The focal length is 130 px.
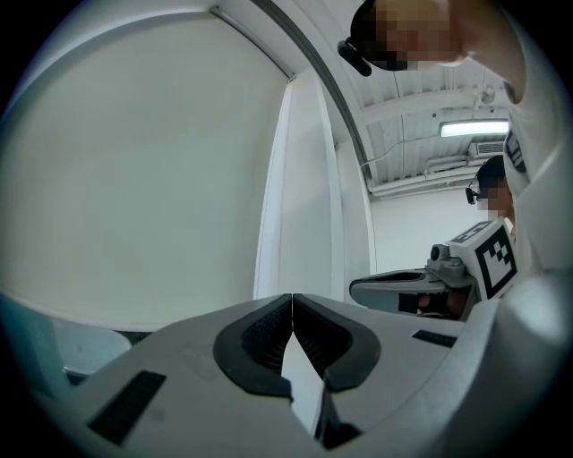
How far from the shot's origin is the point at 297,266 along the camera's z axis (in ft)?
1.03

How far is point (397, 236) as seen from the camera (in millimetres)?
2047

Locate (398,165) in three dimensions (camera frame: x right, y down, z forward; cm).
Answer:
(196.4, -115.8, 189.6)

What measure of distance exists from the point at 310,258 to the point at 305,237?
0.05 meters

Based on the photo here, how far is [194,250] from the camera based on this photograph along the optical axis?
9.46 inches

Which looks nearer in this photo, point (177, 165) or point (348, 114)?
point (177, 165)

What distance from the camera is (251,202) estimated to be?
0.37 m

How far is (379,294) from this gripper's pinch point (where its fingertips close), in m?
0.09

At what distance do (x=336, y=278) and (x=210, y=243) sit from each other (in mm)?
284

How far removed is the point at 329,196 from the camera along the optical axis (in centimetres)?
31.5

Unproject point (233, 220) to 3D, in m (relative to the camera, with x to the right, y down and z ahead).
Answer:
(-0.138, -0.023, 0.320)

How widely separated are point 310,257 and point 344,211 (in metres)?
1.01

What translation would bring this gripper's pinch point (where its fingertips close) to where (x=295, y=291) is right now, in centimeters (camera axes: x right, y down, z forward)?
(0.8, 9.0, 18.9)

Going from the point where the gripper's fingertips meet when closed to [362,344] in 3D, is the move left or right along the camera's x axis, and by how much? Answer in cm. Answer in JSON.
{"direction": "right", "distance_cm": 2.1}

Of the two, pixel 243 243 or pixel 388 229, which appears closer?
pixel 243 243

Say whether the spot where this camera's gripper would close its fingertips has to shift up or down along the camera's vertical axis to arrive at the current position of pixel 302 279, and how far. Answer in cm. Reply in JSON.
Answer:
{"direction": "down", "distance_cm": 6.2}

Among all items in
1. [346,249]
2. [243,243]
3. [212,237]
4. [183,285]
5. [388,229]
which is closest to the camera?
[183,285]

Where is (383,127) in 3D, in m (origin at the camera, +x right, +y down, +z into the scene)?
(1.262, -1.367, 1.330)

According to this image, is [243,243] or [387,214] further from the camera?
[387,214]

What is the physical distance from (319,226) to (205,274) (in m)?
0.27

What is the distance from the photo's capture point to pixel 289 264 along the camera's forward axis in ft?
1.08

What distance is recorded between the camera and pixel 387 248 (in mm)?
2101

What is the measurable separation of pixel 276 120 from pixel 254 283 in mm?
660

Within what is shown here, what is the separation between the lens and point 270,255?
1.178ft

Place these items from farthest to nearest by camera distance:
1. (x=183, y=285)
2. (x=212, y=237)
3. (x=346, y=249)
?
(x=346, y=249) → (x=212, y=237) → (x=183, y=285)

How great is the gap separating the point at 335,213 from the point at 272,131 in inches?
17.31

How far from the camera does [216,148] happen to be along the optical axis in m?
0.29
